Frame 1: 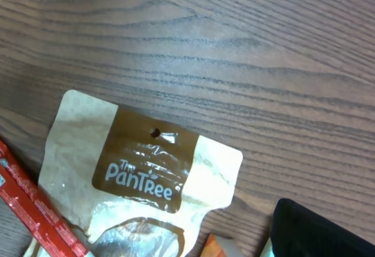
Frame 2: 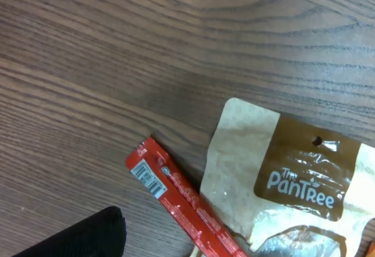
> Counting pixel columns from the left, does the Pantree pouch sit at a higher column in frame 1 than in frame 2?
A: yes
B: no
B
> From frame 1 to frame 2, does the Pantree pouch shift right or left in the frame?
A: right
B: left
A
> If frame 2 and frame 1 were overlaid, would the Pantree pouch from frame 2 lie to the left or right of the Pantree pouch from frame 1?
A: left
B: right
B
